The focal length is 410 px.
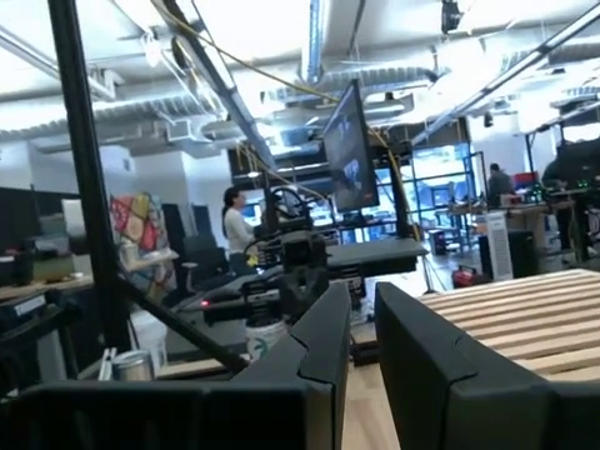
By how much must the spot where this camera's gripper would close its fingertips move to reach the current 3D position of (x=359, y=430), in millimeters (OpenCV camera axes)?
(62, 254, 420)

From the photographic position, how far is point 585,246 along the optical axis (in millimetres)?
4389

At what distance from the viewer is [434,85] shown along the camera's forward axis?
4397 mm

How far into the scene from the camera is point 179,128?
5012 mm

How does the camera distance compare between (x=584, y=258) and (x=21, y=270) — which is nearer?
(x=21, y=270)

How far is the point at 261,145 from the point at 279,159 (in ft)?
0.960

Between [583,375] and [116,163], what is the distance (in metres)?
5.407

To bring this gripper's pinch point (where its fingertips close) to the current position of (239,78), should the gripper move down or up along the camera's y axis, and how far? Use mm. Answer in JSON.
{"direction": "up", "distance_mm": 1490}

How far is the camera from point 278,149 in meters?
5.041

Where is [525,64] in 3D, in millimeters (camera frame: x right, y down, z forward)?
(2277, -1620, 3923)

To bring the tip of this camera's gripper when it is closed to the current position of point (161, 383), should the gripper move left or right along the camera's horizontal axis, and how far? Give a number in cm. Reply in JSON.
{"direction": "left", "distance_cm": 3.0}

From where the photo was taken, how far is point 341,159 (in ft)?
4.656

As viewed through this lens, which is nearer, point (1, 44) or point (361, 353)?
point (361, 353)

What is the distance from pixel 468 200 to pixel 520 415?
5.220m

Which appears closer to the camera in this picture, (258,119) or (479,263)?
(479,263)

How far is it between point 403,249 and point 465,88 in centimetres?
407.5

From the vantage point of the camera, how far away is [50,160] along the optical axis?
14.099 ft

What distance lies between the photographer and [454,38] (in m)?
3.981

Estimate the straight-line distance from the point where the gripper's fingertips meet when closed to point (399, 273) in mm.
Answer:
1142

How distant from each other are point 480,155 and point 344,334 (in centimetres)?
530.9

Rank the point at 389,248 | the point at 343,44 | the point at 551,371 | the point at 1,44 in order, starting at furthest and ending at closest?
the point at 343,44 → the point at 1,44 → the point at 389,248 → the point at 551,371

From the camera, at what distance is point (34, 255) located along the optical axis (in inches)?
100.06

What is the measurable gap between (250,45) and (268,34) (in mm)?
226

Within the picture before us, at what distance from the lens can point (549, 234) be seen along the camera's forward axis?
15.276ft

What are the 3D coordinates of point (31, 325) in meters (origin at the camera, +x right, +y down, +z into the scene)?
(-0.550, 0.207, 0.860)

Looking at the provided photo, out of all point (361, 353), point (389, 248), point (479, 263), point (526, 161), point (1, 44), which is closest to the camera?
point (361, 353)

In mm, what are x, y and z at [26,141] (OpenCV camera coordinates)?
(-2764, -844, 4267)
